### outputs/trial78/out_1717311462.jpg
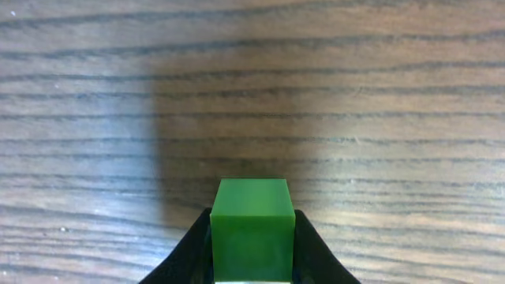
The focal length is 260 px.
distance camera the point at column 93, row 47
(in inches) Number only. 3.6
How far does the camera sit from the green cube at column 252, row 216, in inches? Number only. 2.9
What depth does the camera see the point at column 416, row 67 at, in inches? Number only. 3.7
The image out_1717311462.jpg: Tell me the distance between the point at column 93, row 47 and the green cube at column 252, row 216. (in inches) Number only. 3.2
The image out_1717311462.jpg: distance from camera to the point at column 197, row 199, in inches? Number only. 4.2
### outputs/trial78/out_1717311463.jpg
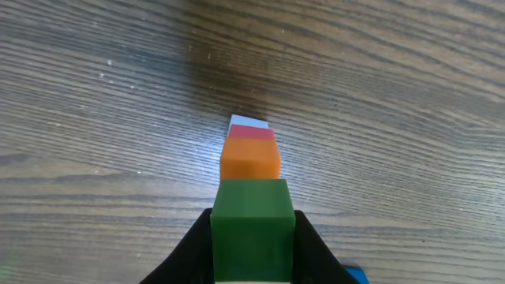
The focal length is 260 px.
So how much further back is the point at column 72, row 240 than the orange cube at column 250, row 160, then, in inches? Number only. 4.0
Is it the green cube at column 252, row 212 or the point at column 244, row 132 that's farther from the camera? point at column 244, row 132
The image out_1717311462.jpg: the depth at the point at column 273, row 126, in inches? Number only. 3.9
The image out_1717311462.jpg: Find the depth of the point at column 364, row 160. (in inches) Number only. 4.1
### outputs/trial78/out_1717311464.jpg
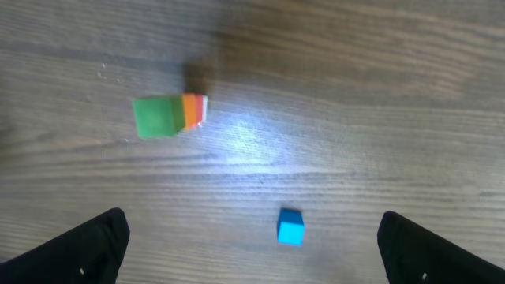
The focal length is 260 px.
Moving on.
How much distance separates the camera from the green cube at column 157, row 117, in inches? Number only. 6.6
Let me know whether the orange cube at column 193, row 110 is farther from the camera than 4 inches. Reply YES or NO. YES
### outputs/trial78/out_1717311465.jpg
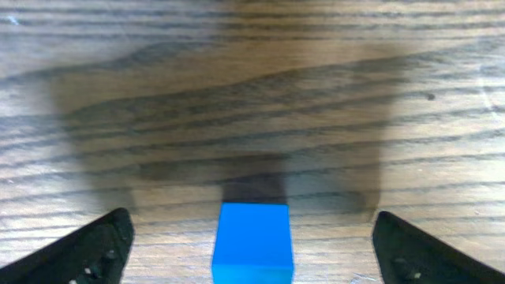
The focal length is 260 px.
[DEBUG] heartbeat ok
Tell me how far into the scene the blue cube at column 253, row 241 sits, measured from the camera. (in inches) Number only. 3.3
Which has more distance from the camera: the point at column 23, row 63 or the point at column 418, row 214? point at column 418, row 214
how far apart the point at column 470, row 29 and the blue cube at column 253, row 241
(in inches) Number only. 3.3
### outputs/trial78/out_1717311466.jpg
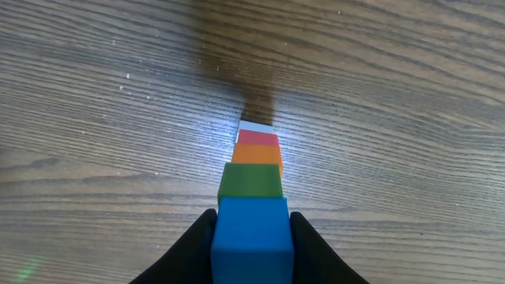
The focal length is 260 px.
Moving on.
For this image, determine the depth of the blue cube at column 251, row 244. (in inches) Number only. 3.2
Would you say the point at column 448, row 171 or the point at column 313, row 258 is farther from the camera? point at column 448, row 171
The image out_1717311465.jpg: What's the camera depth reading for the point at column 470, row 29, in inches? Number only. 2.5
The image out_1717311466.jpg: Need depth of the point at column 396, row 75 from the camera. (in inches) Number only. 7.1
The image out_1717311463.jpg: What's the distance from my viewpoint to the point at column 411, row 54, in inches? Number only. 6.6
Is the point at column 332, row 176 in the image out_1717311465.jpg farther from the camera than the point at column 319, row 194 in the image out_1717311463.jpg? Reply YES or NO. NO
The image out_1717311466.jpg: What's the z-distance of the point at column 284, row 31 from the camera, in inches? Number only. 6.7
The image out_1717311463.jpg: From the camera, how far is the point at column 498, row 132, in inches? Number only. 7.4
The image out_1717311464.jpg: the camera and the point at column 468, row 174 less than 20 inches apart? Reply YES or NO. YES
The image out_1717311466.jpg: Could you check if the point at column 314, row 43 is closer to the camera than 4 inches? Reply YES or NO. NO
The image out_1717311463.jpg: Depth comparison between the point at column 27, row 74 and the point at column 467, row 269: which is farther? point at column 467, row 269
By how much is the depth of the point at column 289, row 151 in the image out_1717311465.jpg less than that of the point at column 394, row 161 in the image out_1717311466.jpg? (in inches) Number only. 4.8
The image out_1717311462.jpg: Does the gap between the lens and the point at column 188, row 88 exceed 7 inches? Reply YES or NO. NO
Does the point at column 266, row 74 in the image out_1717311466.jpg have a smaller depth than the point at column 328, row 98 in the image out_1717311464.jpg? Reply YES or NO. YES
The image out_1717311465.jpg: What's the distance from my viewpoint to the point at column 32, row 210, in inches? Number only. 4.1
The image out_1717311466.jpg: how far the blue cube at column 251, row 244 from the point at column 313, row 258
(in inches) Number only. 0.8
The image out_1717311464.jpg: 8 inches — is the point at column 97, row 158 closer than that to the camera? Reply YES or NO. NO
